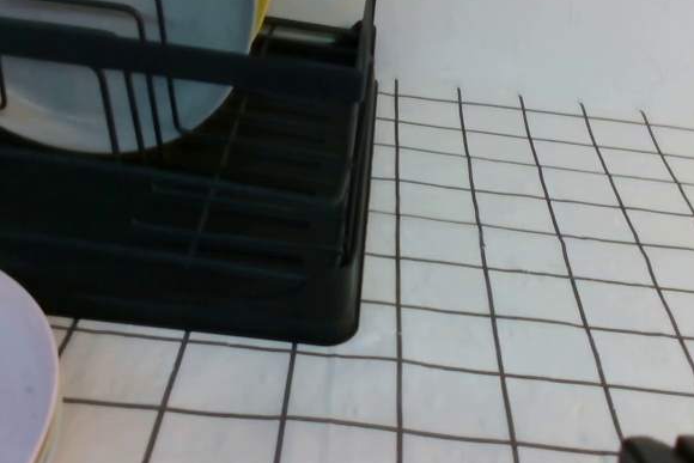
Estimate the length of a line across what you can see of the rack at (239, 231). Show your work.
Physical size: about 13.7 cm
Opposite edges: (187, 47), (187, 329)
Apparent size = 329 - 47 = 282 px
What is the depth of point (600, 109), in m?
0.63
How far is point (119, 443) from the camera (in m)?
0.31
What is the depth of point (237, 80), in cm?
30.9
